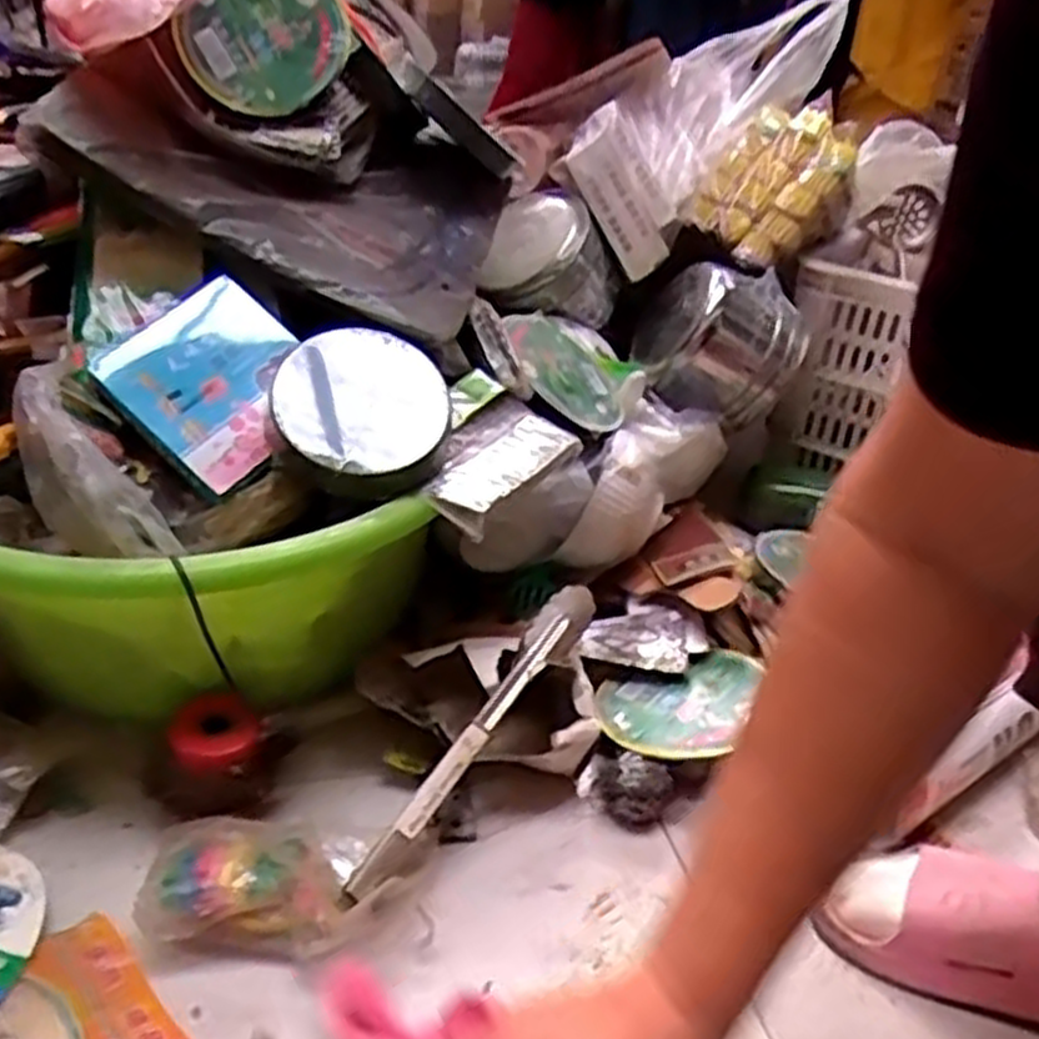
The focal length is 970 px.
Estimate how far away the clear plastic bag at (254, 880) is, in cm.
61.5
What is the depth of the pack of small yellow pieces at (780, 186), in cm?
94.4
